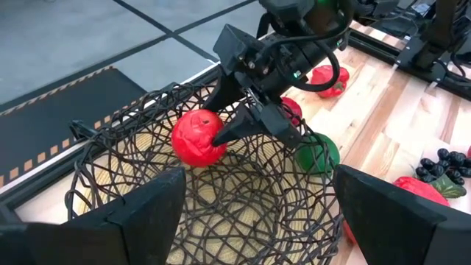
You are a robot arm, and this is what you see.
(1) Which way across the photo must the red pepper at <322, 73> be dragged so that it reaches the small red fruit at <199, 125>? Answer right or left.
Solution: Left.
(2) Does the small red fruit at <199, 125> measure wider than 30 mm? Yes or no?
Solution: Yes.
(3) For the small red fruit at <199, 125> to reach the red pepper at <322, 73>, which depth direction relative to the camera is needed: farther or closer?
Solution: Farther.
(4) Which direction on screen, down or up, brings the red pepper at <322, 73> to the small red fruit at <199, 125>?
Solution: Down.
